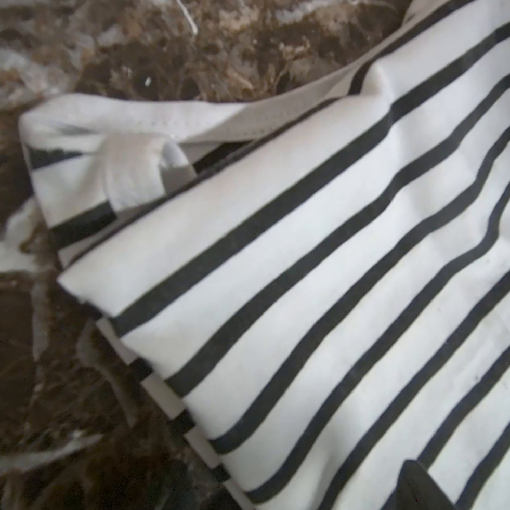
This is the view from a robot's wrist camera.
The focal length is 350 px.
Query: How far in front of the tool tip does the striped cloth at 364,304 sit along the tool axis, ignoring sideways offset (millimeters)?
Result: 36 mm.
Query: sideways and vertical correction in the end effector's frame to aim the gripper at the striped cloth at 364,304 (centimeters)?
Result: 2.3 cm right / 3.0 cm up.
